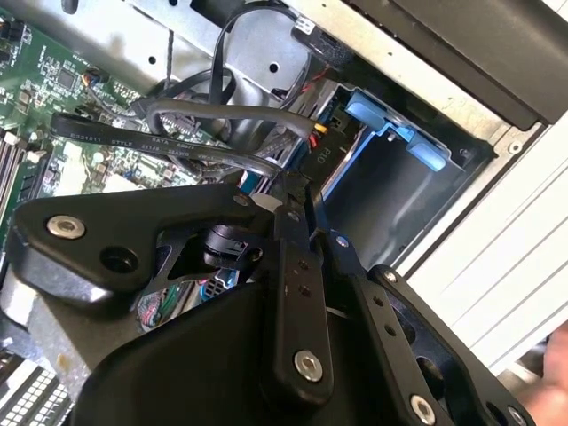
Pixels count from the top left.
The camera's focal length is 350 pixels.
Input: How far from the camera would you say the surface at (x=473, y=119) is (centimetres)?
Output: 13.1 cm, roughly.
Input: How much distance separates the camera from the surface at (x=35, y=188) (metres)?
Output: The camera is 0.304 m from the surface at (x=35, y=188).
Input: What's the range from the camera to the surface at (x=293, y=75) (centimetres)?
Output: Roughly 19.4 cm.
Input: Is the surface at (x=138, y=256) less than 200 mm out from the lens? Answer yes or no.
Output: yes
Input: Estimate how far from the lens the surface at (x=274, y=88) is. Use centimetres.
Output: Roughly 19.9 cm.
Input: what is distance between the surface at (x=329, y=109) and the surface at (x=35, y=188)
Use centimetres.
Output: Roughly 28.4 cm in a straight line.
